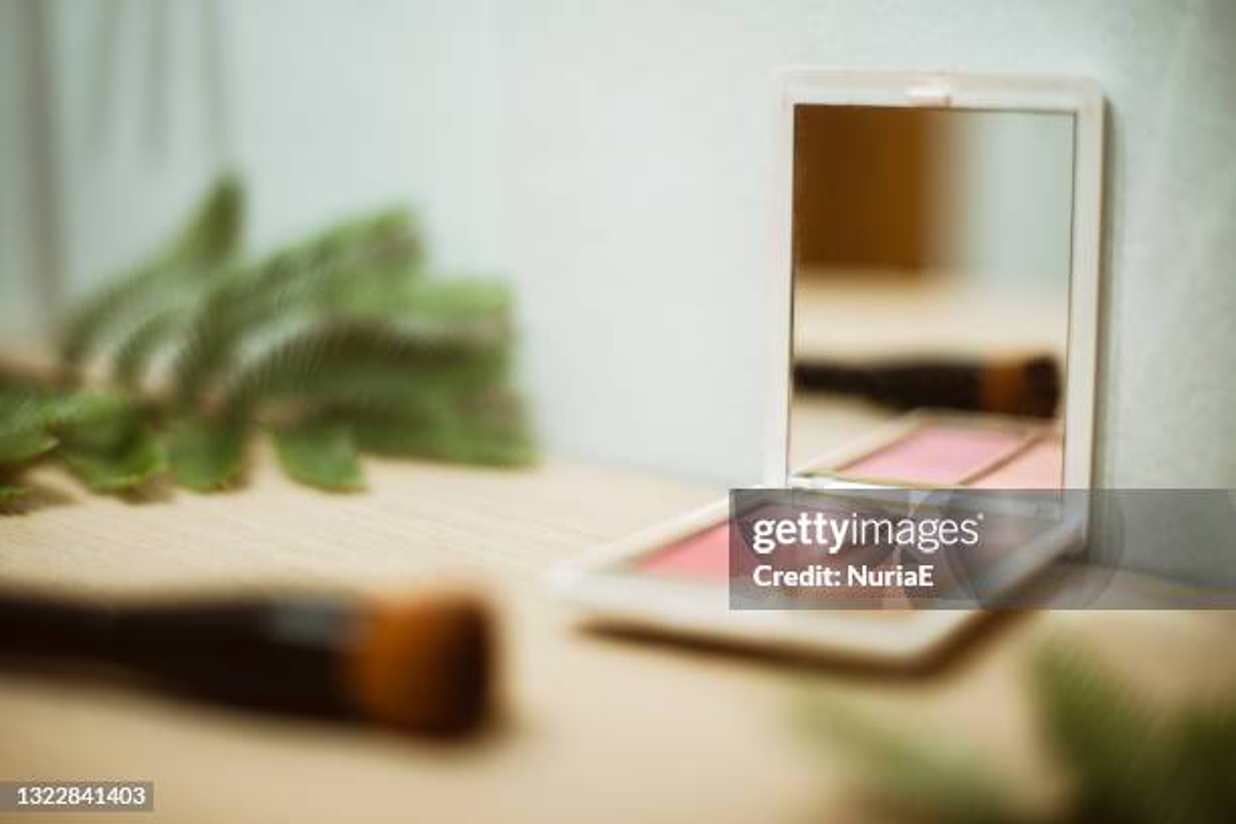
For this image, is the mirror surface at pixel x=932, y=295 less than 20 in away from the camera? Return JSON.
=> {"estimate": true}
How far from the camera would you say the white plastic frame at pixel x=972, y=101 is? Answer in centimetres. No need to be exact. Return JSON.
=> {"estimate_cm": 40}
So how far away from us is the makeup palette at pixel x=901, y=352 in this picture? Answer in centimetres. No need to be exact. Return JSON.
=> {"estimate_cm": 43}
